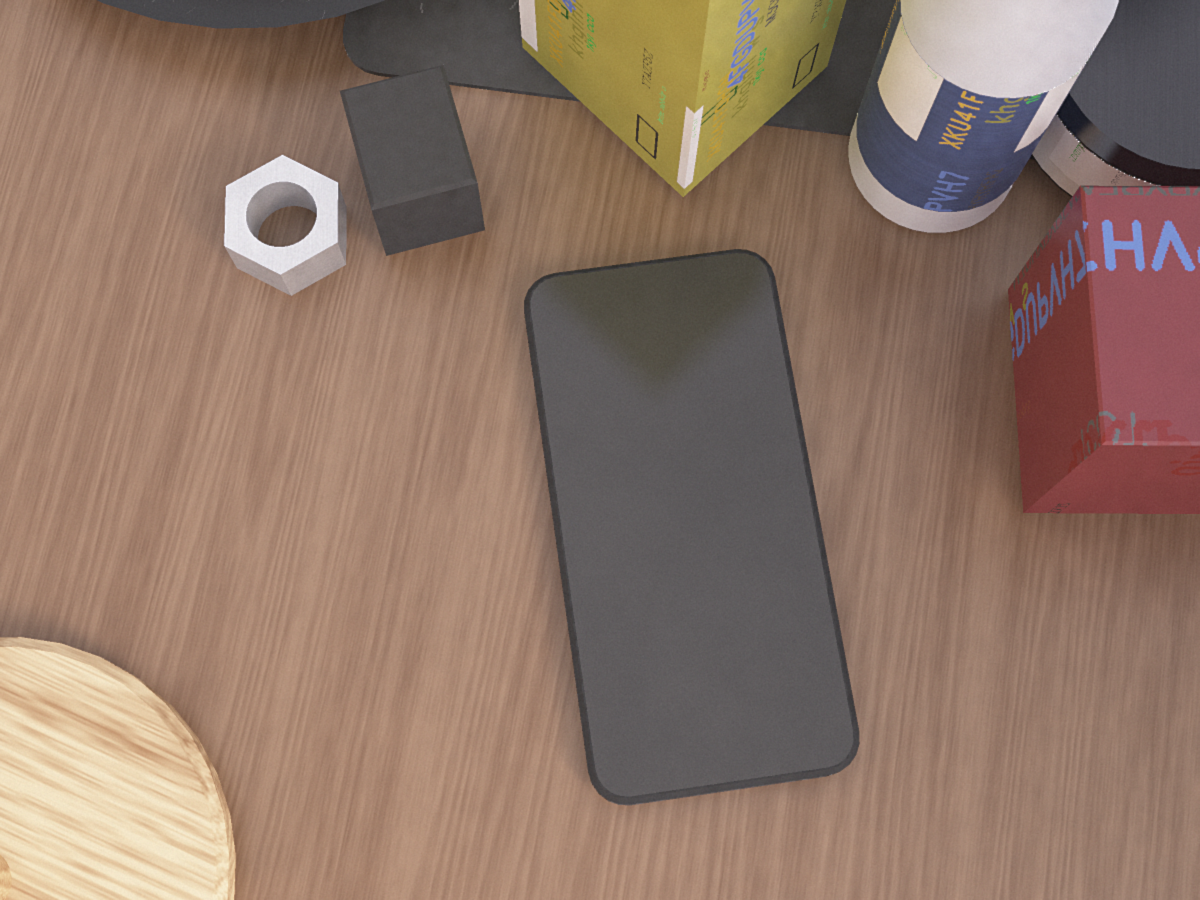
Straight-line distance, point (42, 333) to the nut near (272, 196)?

3 inches

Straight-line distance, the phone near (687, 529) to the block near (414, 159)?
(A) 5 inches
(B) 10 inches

(A)

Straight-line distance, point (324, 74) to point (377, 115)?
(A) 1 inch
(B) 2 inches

(B)

